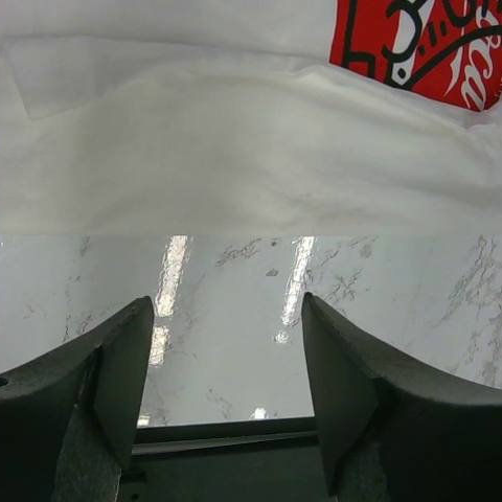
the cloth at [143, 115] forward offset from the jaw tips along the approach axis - 15.0 cm
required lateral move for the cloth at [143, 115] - left
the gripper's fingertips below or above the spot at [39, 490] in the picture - above
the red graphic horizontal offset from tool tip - 18.4 cm right
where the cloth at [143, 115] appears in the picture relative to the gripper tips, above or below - above
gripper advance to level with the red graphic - 25.9 cm
